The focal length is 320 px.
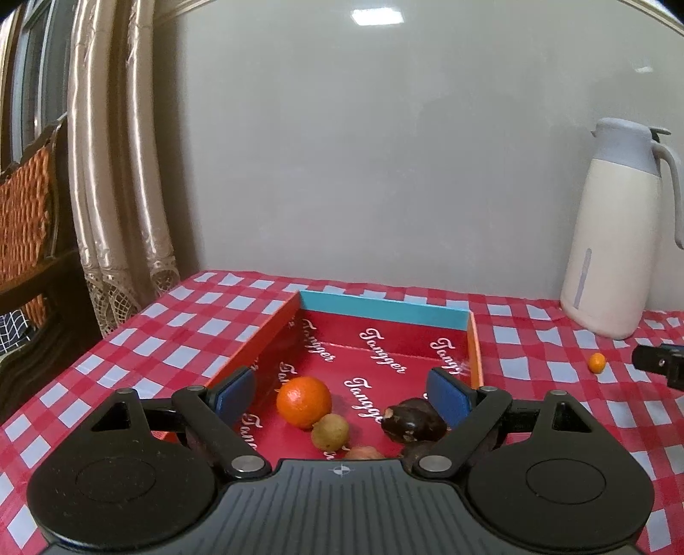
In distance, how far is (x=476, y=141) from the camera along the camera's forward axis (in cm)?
38.4

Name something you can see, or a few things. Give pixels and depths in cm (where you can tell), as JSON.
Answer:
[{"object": "chair", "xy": [30, 205]}, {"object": "dark brown fruit", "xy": [412, 420], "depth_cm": 19.1}, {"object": "red cardboard box", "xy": [387, 314], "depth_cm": 29.7}, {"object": "small tan fruit", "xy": [330, 433], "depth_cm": 19.8}]

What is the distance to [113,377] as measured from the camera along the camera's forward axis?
0.880ft

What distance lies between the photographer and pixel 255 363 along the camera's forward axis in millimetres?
245

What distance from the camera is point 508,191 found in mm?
398

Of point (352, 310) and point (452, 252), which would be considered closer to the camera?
point (352, 310)

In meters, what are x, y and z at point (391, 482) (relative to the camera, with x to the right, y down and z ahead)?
(0.010, 0.038, 0.056)

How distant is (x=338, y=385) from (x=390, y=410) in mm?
73

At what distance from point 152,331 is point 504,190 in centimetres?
51.1

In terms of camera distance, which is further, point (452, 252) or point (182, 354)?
point (452, 252)

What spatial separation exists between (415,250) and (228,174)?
0.345 metres

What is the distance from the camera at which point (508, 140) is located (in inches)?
14.47

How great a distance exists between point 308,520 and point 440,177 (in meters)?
0.453

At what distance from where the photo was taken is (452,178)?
1.366 feet

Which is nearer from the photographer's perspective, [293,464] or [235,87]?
[293,464]

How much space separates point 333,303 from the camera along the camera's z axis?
0.309 m

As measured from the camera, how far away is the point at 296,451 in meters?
0.207

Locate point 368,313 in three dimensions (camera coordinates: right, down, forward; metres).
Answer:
(0.025, 0.017, 0.302)
